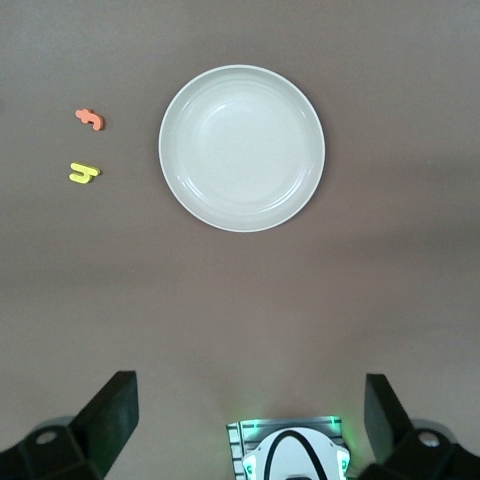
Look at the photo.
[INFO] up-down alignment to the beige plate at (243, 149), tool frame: up 5.4 inches
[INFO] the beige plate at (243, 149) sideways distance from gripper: left 1.3 inches
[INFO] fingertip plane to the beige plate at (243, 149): 13.3 inches
